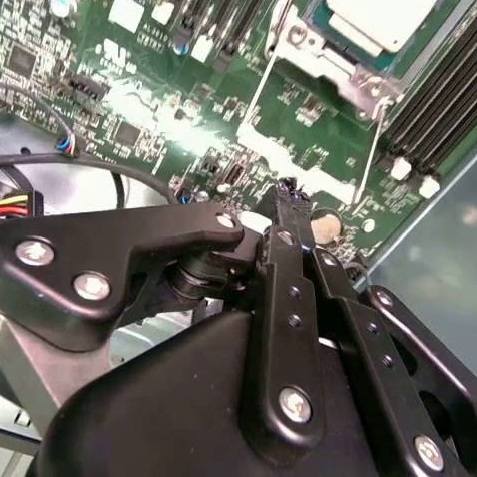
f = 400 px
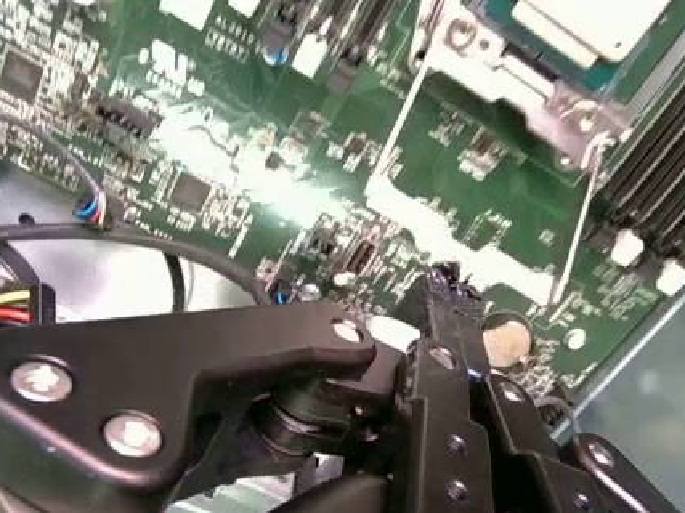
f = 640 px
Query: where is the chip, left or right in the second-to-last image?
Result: Left
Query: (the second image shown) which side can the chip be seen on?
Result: Left
